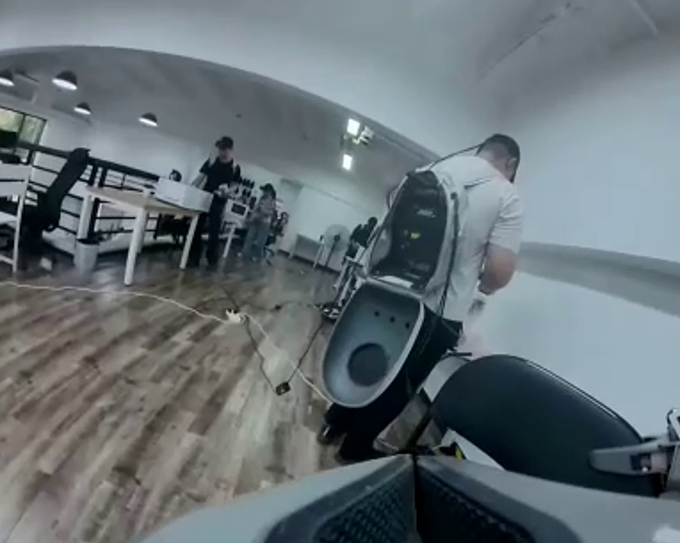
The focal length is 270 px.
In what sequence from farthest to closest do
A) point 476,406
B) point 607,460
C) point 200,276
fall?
point 200,276 > point 476,406 > point 607,460

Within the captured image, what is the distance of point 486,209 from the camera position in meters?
0.927

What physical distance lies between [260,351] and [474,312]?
1.820 metres

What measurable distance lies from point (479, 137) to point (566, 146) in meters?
1.316

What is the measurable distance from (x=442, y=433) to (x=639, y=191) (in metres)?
2.053

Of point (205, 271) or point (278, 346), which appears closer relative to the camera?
point (278, 346)

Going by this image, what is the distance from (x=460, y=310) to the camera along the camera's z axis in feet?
3.292

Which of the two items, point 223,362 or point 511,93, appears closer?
point 223,362

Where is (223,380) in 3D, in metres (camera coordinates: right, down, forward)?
(-0.798, 0.679, 1.691)

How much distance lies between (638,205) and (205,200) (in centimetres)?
446.1

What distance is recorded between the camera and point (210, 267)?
448.2 centimetres

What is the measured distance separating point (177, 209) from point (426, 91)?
3.107 meters

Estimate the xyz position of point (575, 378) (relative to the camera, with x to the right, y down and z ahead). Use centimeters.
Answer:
(110.2, 47.3, 88.3)

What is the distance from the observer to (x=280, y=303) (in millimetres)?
3865

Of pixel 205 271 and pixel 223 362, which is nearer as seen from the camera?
pixel 223 362

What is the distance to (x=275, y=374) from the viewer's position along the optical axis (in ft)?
6.446

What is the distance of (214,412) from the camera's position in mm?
1359

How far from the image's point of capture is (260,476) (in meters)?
1.019

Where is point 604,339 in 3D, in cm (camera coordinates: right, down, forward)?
(118.8, 25.8, 82.0)

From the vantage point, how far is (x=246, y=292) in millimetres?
3796

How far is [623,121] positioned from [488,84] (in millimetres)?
1949

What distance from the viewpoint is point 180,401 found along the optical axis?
1351mm

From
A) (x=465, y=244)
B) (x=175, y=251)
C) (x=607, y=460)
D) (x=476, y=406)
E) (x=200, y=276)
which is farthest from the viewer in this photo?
(x=175, y=251)
